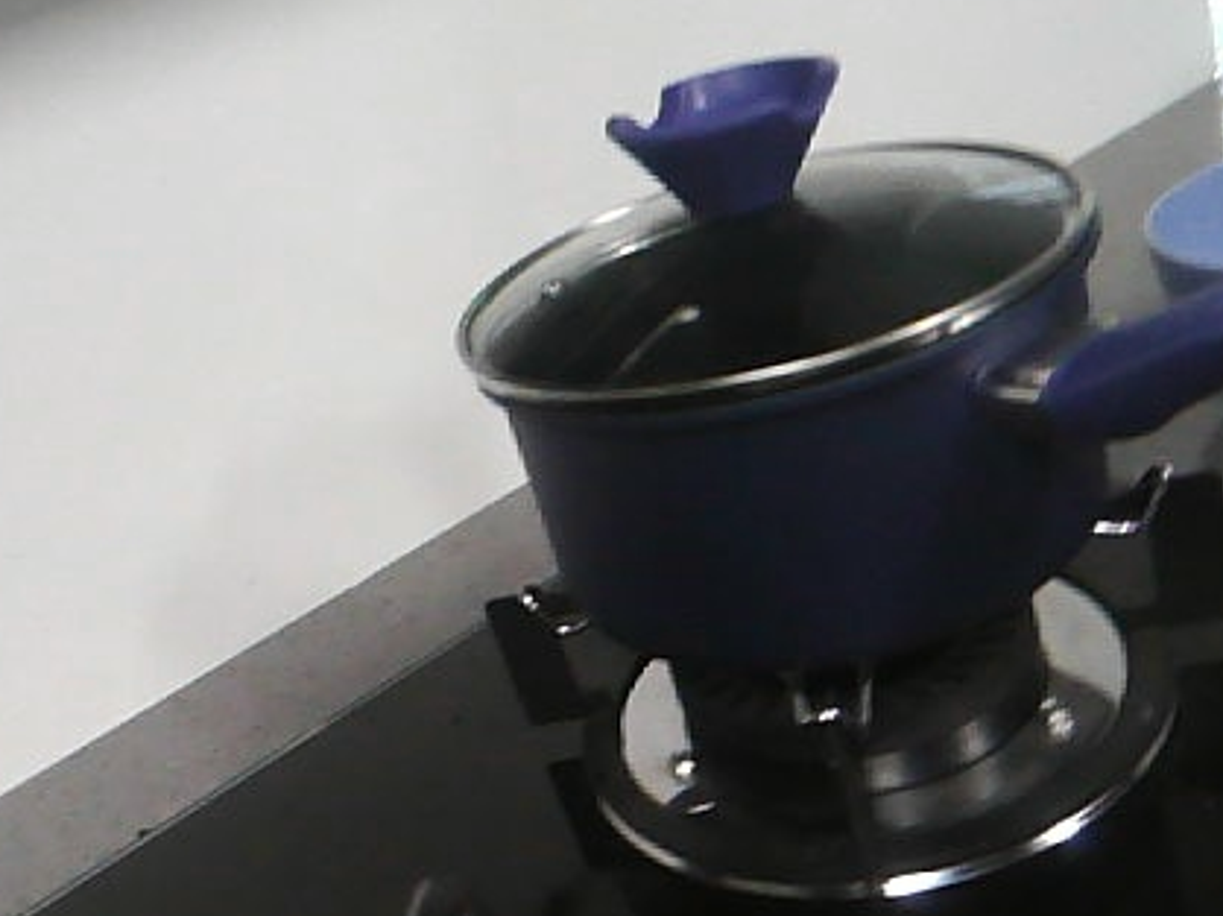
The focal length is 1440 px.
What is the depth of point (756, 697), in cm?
39.0
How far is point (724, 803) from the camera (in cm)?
40.8
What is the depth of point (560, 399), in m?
0.338
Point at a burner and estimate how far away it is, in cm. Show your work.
Location: (911, 776)
Opposite edges: (605, 813), (1170, 699)
Apparent span = √((1170 − 605)² + (813 − 699)²) = 576 px
Actual span ≈ 16.0 cm
Depth = focal length × actual span / apparent span = 1440 × 16.0 / 576 = 40.0 cm
